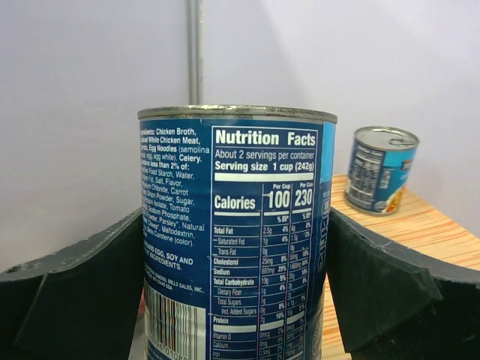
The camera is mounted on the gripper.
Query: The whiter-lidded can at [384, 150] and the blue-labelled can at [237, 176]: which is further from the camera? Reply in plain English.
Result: The whiter-lidded can.
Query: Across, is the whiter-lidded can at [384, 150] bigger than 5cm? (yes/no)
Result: Yes.
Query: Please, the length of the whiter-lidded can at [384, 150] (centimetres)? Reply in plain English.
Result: Around 13.1cm long.
